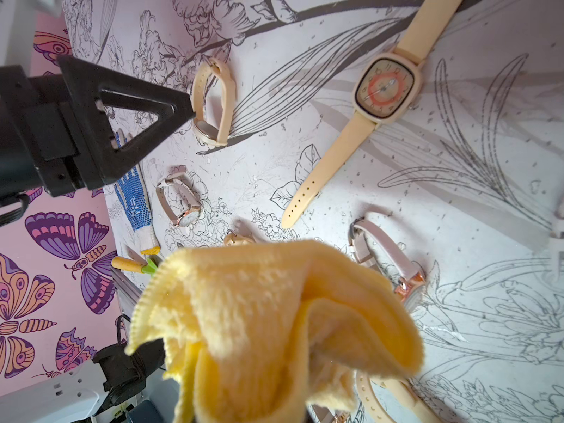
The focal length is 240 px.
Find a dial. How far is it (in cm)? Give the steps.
Pixel: (387, 83)
Opposite edges: (365, 74), (403, 101)
Size in pixels = sqrt((403 - 365)^2 + (101 - 74)^2) = 47 px
Physical size ≈ 2.8 cm
Distance from the camera = focal length * physical size / size in pixels = 240 * 2.8 / 47 = 14.3 cm
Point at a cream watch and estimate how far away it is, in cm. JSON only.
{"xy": [211, 135], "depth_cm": 25.0}
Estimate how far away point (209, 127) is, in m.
0.251
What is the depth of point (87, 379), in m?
0.391
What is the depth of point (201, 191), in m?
0.306
